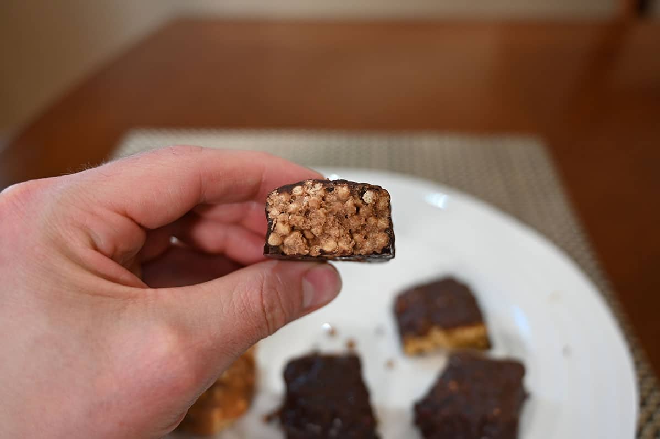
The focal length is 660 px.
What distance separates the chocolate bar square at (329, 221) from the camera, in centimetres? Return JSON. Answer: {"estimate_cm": 21}
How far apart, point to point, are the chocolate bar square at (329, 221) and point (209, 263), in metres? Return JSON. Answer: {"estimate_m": 0.11}
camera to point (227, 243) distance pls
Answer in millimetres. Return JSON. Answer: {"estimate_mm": 301}
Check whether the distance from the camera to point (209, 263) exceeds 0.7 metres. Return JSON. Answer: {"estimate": false}
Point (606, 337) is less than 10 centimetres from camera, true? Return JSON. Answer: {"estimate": false}
